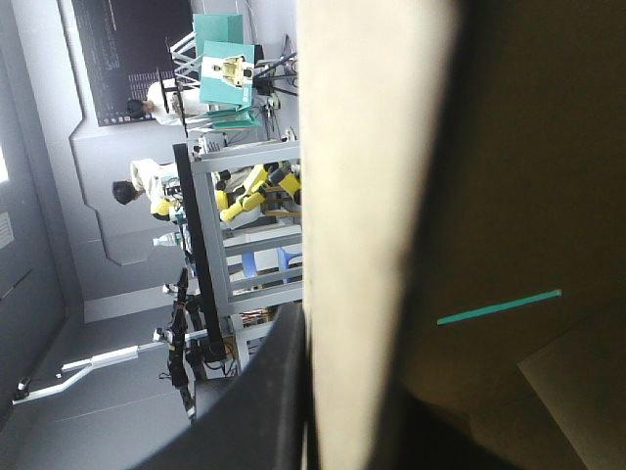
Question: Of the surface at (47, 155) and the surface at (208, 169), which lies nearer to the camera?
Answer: The surface at (208, 169).

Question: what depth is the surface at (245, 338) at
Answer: That's 2.11 m.

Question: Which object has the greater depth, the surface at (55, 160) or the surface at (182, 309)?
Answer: Probably the surface at (55, 160).

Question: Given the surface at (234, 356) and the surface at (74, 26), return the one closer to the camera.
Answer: The surface at (234, 356), it seems.

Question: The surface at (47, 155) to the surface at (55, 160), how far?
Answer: Roughly 0.09 m.

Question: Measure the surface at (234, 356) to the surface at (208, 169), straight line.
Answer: Around 0.84 m.

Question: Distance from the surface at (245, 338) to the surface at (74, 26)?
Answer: Approximately 4.40 m.

